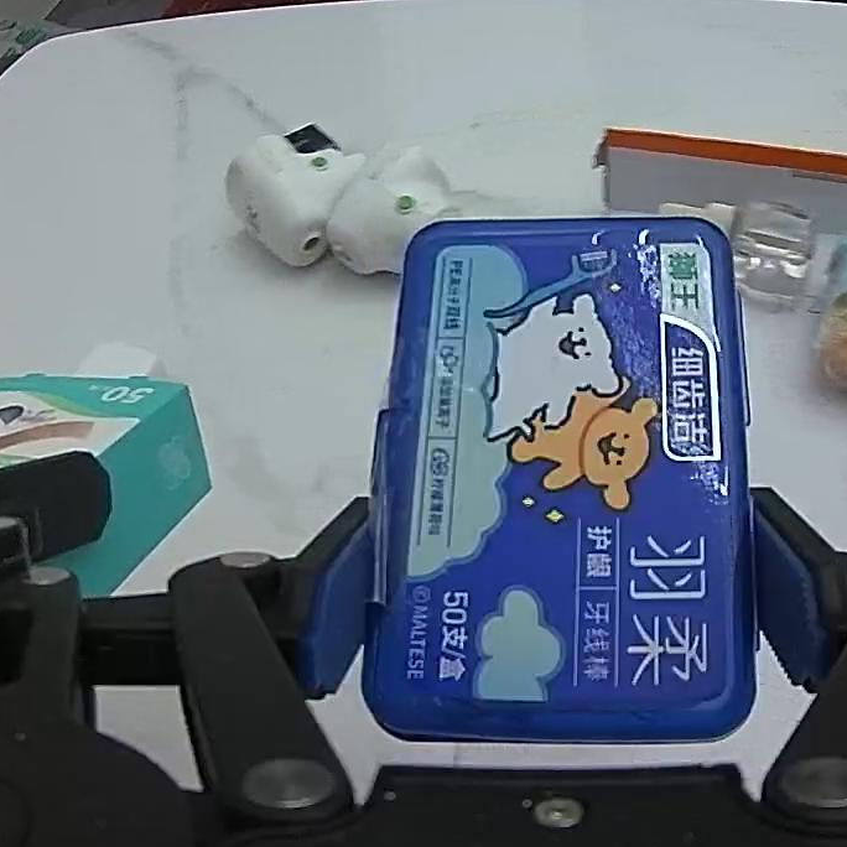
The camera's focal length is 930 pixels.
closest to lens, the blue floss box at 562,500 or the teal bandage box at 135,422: the blue floss box
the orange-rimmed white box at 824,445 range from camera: 14.5 inches
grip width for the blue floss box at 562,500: 2.1 inches
